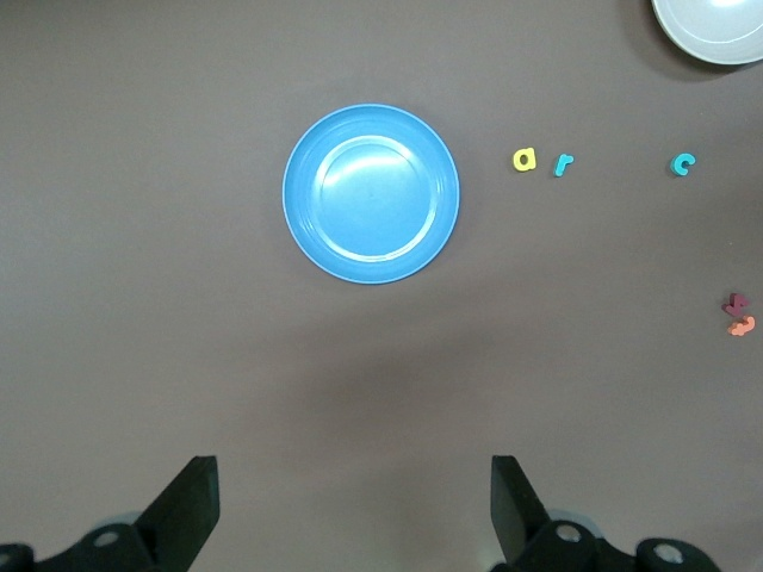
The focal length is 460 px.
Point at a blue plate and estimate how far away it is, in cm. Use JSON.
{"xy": [370, 178], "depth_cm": 52.7}
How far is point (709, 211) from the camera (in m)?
0.551
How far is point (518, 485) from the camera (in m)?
0.127
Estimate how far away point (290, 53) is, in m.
0.507
